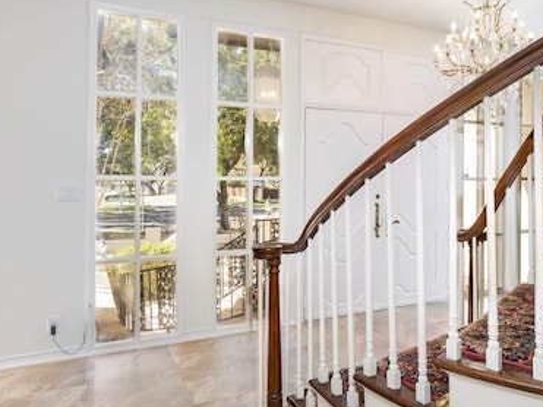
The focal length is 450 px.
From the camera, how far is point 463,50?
2.82 metres

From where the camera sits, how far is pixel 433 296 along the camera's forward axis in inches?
180

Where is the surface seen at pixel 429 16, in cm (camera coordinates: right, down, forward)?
(152, -179, 403)

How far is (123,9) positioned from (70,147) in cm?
110

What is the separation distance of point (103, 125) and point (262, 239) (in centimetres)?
155

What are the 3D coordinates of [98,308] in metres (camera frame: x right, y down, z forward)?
(-1.23, 0.74, 3.54)

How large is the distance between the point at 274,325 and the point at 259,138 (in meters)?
2.21

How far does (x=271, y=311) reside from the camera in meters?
1.97

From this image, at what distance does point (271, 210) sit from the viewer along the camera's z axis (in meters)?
3.97

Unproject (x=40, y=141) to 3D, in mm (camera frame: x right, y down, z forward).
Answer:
(-1581, -447, 3330)

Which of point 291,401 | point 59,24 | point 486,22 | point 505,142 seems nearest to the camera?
point 291,401

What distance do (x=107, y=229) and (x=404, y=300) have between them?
9.26 ft

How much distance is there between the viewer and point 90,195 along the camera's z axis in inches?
136

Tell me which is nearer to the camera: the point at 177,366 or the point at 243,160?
the point at 177,366

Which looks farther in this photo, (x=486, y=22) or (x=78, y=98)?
(x=78, y=98)

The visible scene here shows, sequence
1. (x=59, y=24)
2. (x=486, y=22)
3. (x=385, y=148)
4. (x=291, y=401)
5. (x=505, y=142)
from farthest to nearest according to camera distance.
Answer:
(x=505, y=142) → (x=59, y=24) → (x=486, y=22) → (x=291, y=401) → (x=385, y=148)

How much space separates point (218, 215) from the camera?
3.81 metres

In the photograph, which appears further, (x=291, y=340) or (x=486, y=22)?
(x=291, y=340)

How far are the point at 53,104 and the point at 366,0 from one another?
103 inches

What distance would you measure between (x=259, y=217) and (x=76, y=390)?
1736 mm

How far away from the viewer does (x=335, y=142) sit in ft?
13.5

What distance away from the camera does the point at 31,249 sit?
3350 millimetres

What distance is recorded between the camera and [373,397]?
1608mm
